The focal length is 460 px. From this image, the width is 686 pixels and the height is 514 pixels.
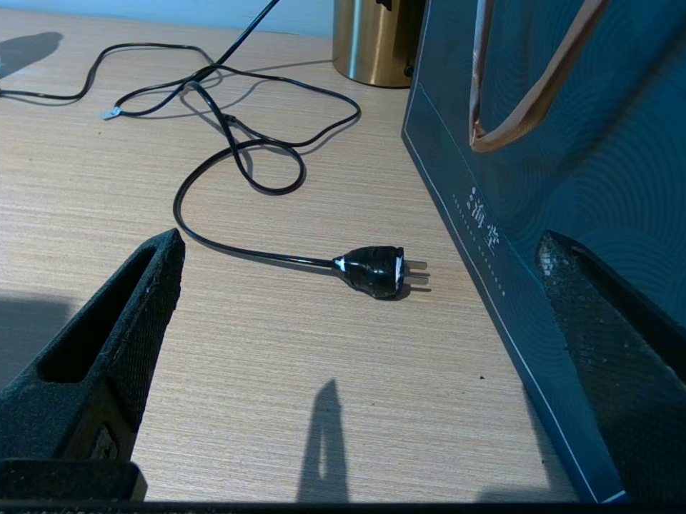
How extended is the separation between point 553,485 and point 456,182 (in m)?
0.195

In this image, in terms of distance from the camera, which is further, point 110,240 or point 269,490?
point 110,240

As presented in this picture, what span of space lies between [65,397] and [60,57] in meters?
0.564

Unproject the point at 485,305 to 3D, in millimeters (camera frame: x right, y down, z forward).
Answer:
(93, 32, 307)

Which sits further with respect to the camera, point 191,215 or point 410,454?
point 191,215

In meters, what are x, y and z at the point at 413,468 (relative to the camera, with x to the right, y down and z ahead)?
(0.034, 0.104, 0.227)

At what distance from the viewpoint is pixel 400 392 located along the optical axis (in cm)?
25.6

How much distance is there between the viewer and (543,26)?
219 millimetres

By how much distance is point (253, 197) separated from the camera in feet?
1.180

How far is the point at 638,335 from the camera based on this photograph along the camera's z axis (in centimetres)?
8.3

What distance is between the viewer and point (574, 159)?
20.9 cm

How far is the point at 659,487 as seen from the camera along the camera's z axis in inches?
3.06

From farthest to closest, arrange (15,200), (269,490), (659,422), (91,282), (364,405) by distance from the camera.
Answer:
(15,200) > (91,282) > (364,405) > (269,490) > (659,422)

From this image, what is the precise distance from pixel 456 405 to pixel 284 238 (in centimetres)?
16.2

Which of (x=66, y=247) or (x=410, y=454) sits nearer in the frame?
(x=410, y=454)

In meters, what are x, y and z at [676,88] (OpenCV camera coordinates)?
(0.111, -0.056, 0.157)

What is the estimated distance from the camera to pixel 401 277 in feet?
0.963

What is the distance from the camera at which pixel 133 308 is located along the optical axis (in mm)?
87

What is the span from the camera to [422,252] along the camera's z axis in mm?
336

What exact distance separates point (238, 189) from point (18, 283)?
0.164m

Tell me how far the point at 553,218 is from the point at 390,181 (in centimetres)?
17.9

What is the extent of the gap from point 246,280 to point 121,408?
22.3cm

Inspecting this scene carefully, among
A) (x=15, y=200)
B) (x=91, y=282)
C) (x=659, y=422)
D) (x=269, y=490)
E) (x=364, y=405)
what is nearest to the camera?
(x=659, y=422)
